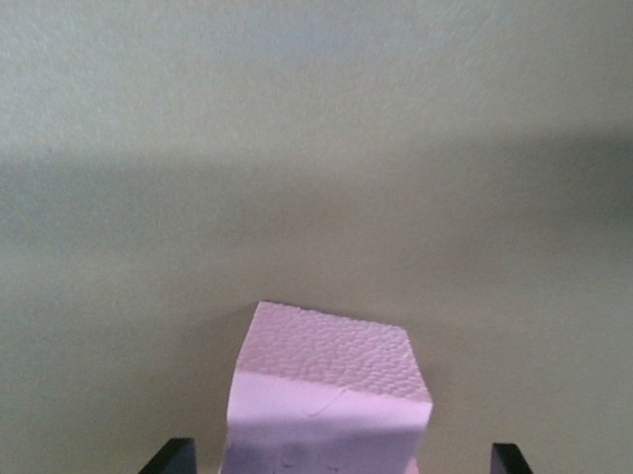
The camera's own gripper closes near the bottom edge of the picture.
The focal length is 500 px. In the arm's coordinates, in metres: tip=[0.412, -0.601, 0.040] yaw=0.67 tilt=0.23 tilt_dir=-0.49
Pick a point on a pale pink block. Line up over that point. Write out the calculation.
Pale pink block: at (327, 435)
Spot straight below the gripper: (344, 468)
Gap right in the picture: about -0.005 m
Gap up in the picture: about 0.022 m
Picture right, in the arm's axes = (cos(yaw), sin(yaw)) = (cos(0.67), sin(0.67)) = (0.784, 0.621)
Picture up, in the arm's axes = (-sin(yaw), cos(yaw)) = (-0.621, 0.784)
Move = gap right * picture right + gap up * picture up = -0.005 * (0.784, 0.621) + 0.022 * (-0.621, 0.784) = (-0.018, 0.014) m
New position = tip + move = (0.412, -0.601) + (-0.018, 0.014) = (0.394, -0.587) m
Distance to move = sqrt((-0.018)^2 + 0.014^2) = 0.023 m
Already lined up (within 0.02 m)? 0.023 >= 0.02, so no
